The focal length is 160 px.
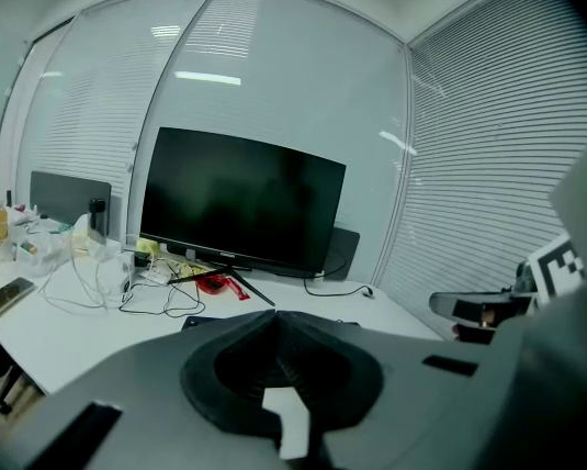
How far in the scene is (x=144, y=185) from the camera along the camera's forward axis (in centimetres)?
50.4

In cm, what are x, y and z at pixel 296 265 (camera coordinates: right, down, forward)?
(1.1, 9.6, 52.4)

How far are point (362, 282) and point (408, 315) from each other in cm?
30.5

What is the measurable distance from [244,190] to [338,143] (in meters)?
0.505

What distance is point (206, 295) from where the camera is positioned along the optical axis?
41.8cm

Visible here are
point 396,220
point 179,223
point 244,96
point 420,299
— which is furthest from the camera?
point 396,220

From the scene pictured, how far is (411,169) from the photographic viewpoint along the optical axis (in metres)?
0.772

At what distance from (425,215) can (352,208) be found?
350 mm

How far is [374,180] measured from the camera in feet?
2.508

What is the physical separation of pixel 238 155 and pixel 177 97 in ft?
1.555

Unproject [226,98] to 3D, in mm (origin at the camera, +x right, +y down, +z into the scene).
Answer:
(-262, -565, 525)

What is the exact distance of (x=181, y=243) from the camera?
43.7 centimetres

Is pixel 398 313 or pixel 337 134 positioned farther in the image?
pixel 337 134

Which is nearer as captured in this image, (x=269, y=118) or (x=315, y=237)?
(x=315, y=237)

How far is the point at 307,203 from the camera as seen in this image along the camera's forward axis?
499 mm

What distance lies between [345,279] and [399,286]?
0.281 metres

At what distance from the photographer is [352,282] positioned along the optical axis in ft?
2.677

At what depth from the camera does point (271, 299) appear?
504 millimetres

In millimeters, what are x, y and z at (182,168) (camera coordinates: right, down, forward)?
(-324, -197, 404)

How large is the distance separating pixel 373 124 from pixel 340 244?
2.037 ft

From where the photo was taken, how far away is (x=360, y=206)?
30.50 inches

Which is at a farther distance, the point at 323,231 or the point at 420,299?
the point at 420,299

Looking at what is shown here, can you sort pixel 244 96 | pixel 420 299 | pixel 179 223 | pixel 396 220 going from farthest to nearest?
1. pixel 396 220
2. pixel 420 299
3. pixel 244 96
4. pixel 179 223
